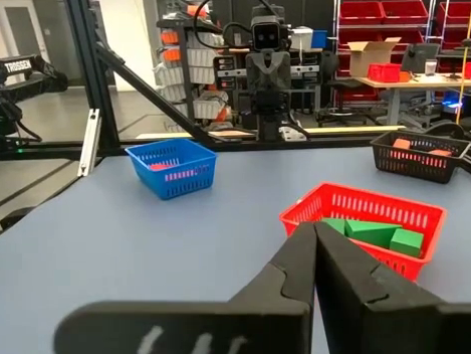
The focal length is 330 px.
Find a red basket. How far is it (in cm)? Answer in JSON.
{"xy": [361, 12], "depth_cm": 395.6}
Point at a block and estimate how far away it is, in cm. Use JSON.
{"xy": [407, 238], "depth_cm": 34.4}
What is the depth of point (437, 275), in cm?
33.9
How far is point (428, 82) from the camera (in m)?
2.36
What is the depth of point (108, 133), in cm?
70.1
